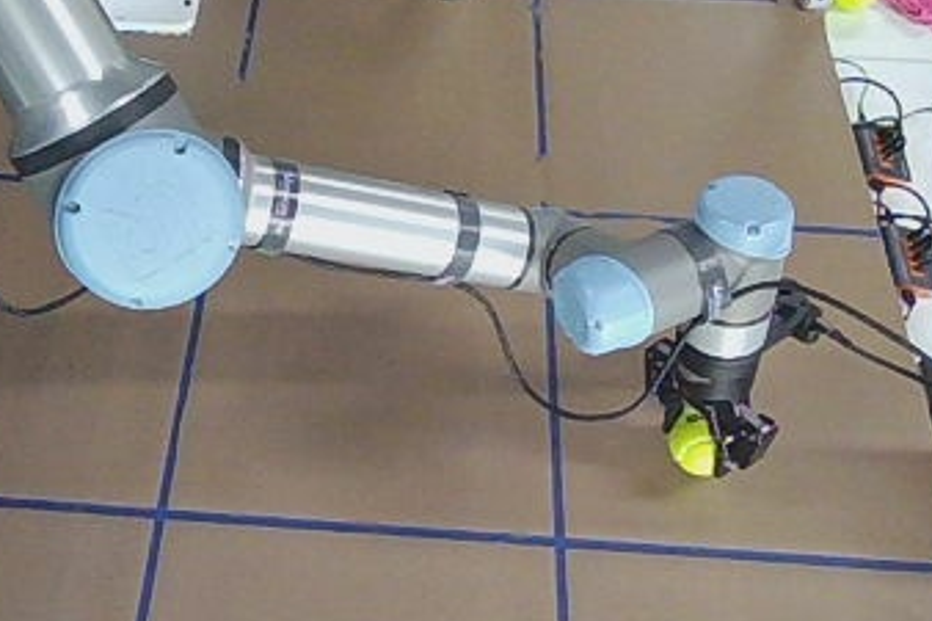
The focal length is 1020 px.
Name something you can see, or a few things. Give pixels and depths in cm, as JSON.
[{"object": "orange black connector box", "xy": [880, 142], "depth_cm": 138.3}]
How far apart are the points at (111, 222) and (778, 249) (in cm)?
51.3
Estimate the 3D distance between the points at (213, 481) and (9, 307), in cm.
32.4
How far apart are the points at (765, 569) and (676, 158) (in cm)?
51.6
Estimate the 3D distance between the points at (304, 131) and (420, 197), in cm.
47.4
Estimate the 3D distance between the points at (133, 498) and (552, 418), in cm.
44.1
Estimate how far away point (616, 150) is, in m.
1.297
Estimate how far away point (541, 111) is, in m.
1.337
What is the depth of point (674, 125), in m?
1.321
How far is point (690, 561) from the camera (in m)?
0.997
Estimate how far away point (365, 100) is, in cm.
134.7
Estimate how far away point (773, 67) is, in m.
1.383
